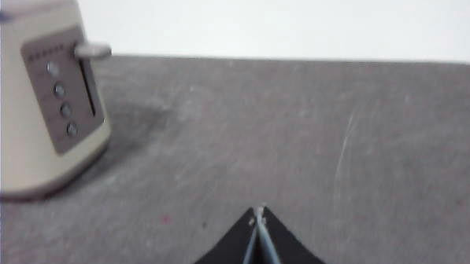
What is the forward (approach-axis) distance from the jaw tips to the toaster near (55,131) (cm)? Looks like 21.1 centimeters.
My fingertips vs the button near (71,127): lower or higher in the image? The fingertips are lower in the image.
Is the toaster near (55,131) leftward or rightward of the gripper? left
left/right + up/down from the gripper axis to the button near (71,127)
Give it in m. To line the gripper up with the button near (71,127) in its own frame, it should move 0.183 meters to the left and 0.035 meters down.
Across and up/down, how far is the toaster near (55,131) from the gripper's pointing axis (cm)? The in-plane displacement from the gripper axis to the toaster near (55,131) amounts to 18.9 centimeters to the left and 3.3 centimeters down.
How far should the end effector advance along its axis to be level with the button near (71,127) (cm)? 22.8 centimeters.
